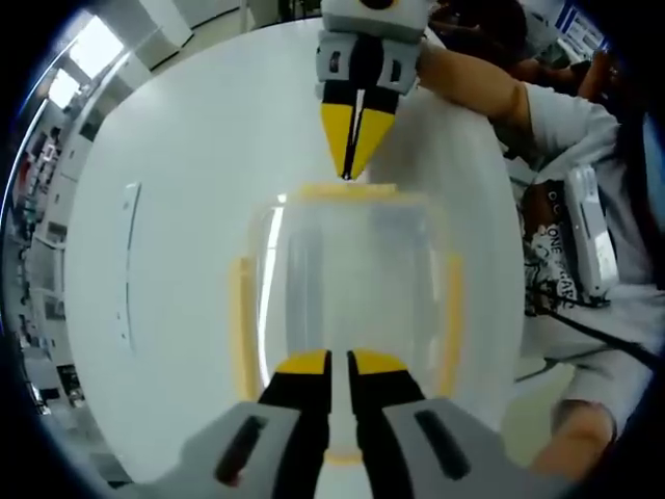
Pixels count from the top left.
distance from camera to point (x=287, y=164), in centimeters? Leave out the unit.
22.7
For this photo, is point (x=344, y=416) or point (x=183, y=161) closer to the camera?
point (x=344, y=416)
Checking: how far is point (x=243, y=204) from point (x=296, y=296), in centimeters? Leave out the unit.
11.7
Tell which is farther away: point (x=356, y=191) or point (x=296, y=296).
point (x=296, y=296)
